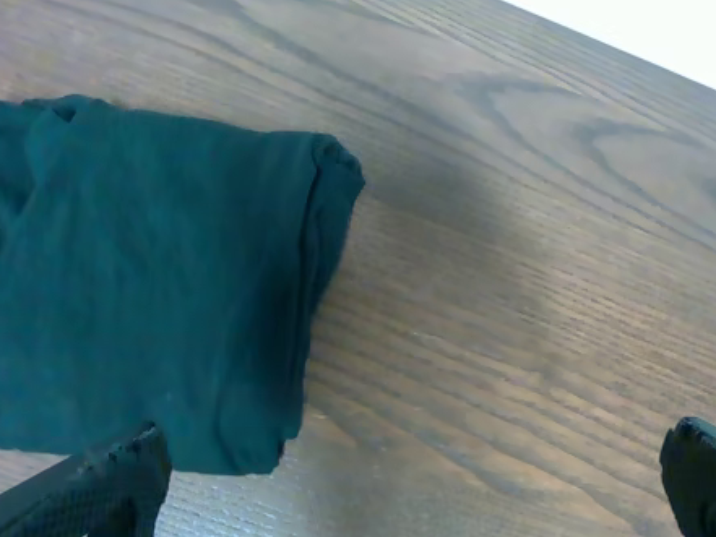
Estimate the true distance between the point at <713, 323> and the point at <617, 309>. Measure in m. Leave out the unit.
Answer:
0.072
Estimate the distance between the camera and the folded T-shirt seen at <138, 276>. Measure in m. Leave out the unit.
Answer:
0.270
